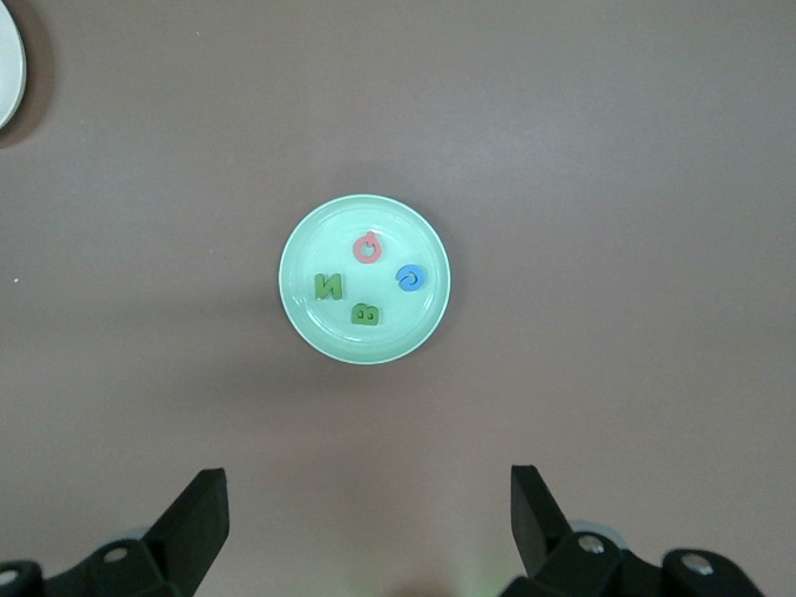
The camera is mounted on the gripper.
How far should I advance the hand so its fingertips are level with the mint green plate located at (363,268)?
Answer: approximately 42.0 centimeters
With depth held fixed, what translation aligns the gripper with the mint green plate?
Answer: left 2.9 centimeters / up 5.0 centimeters
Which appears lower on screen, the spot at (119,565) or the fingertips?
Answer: the spot at (119,565)
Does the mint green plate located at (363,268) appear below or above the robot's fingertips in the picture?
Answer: above
